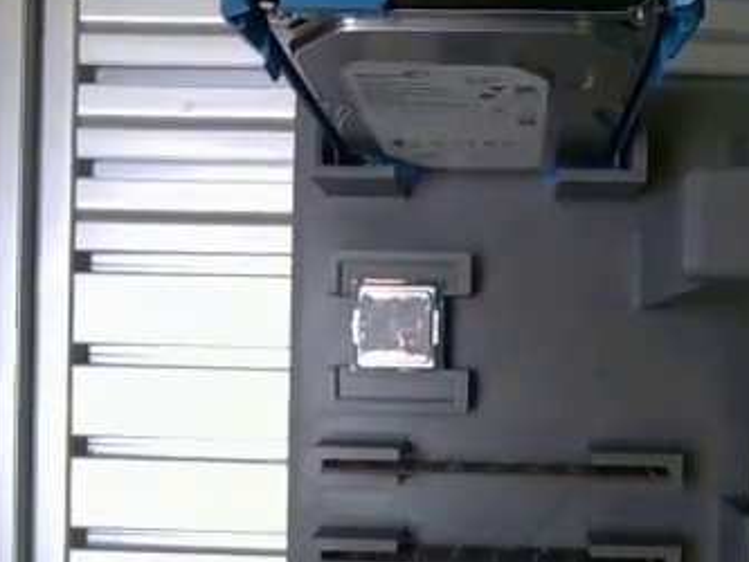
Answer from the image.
**is the square silver processor chip at pixel (396,313) over 60mm wide
Reply YES or NO.**
NO

**What's the depth of the square silver processor chip at pixel (396,313) in this frame in mm?**
353mm

